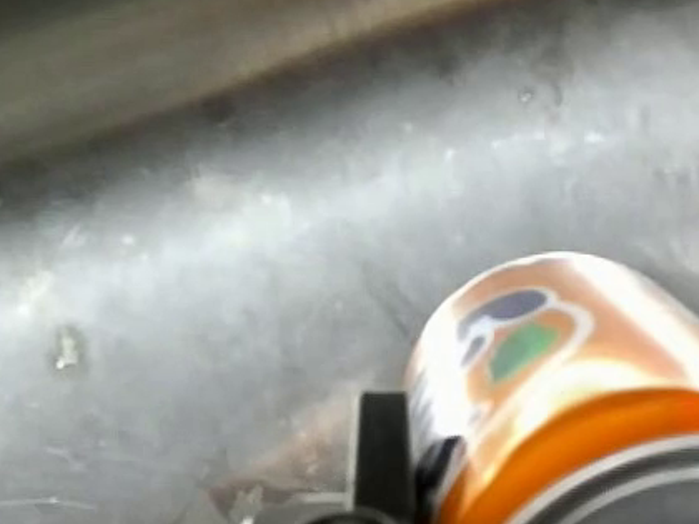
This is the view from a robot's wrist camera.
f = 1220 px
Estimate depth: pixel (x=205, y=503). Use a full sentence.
In camera coordinates, pixel (x=205, y=503) has a depth of 0.217 m.
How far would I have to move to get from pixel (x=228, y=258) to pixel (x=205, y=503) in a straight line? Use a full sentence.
The 3D distance between pixel (x=228, y=258) and pixel (x=205, y=503) comes to 0.044 m.
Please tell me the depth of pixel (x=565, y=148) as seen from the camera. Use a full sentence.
Measured from the camera, pixel (x=565, y=148) is 0.216 m away.
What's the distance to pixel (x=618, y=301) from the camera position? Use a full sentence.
From where the picture was taken, pixel (x=618, y=301) is about 0.163 m away.
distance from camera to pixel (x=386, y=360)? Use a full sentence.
Pixel (x=386, y=360) has a depth from the camera of 0.216 m.
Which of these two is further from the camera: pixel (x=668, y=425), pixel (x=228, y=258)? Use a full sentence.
Of pixel (x=668, y=425) and pixel (x=228, y=258), the one farther from the camera is pixel (x=228, y=258).
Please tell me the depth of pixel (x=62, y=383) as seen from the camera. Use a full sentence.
The range from the camera to pixel (x=62, y=383) is 0.220 m.
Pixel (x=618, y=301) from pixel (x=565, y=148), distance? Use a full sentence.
Pixel (x=565, y=148) lies at a distance from pixel (x=618, y=301) of about 0.059 m.
